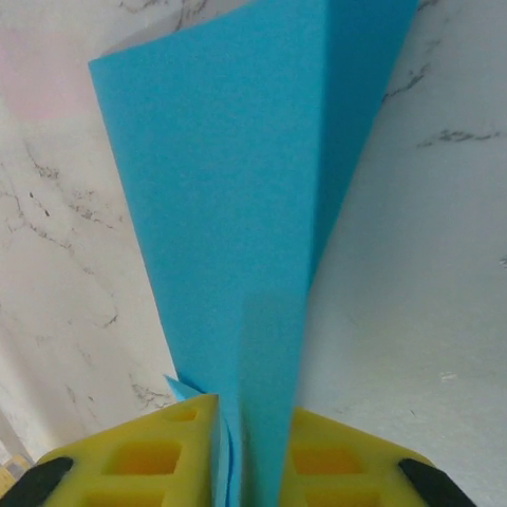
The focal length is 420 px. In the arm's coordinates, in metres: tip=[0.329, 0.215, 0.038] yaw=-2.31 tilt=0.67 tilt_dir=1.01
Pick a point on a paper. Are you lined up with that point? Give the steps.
Paper: pixel (239, 115)
Going straight down, the gripper lands at: (295, 355)
Error right in the picture ≈ -0.017 m
Error up in the picture ≈ 0.060 m
Picture right, in the arm's axes = (cos(yaw), sin(yaw)) = (cos(-2.31), sin(-2.31)) = (-0.674, -0.739)
Picture up, in the arm's axes = (-sin(yaw), cos(yaw)) = (0.739, -0.674)
Move = error right × picture right + error up × picture up = -0.017 × (-0.674, -0.739) + 0.060 × (0.739, -0.674) = (0.056, -0.028) m
New position = tip + move = (0.329, 0.215) + (0.056, -0.028) = (0.385, 0.187) m
Distance to move = √(0.056² + (-0.028)²) = 0.063 m
Lined up (within 0.02 m)? 0.063 ≥ 0.02, so no
